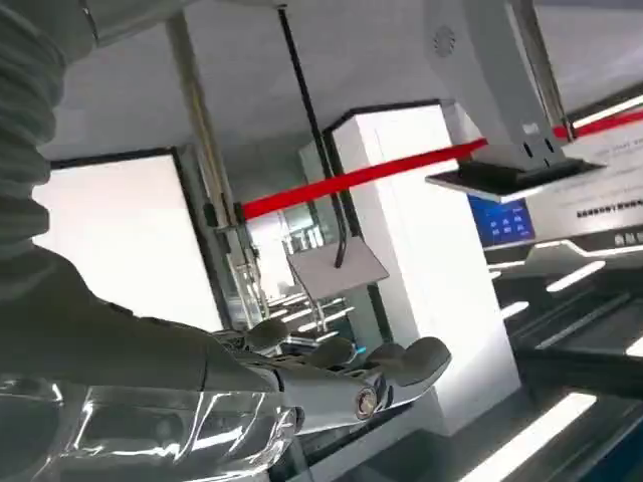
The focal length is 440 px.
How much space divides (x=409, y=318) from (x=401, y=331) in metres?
0.195

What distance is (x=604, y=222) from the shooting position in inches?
233.30

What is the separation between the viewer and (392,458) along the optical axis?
324.3cm

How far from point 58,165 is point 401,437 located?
3.121 meters

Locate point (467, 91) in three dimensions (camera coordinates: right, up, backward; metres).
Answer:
(0.459, 0.468, -1.340)

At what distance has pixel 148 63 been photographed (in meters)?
1.972

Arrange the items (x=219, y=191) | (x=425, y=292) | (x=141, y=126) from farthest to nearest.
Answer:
(x=425, y=292) > (x=141, y=126) > (x=219, y=191)

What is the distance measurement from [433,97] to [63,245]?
2996mm

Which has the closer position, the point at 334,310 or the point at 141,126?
the point at 141,126

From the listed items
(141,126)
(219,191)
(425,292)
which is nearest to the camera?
(219,191)

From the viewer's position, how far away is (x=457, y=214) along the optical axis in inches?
142.75

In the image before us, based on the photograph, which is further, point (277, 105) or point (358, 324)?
point (358, 324)

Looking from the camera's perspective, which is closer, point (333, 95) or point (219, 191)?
point (219, 191)

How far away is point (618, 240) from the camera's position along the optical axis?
575.3 centimetres

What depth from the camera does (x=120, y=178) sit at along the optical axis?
2765mm

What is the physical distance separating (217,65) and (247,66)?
0.558 ft

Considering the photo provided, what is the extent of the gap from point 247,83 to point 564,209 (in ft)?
18.258

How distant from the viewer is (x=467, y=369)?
11.277ft

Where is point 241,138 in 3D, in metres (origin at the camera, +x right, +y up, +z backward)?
(-0.601, 0.781, -3.337)

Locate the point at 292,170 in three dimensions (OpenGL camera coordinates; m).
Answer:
(-0.268, 0.675, -4.178)

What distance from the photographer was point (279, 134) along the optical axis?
11.449ft

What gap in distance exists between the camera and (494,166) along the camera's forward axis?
1318 millimetres

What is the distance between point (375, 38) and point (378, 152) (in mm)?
1154
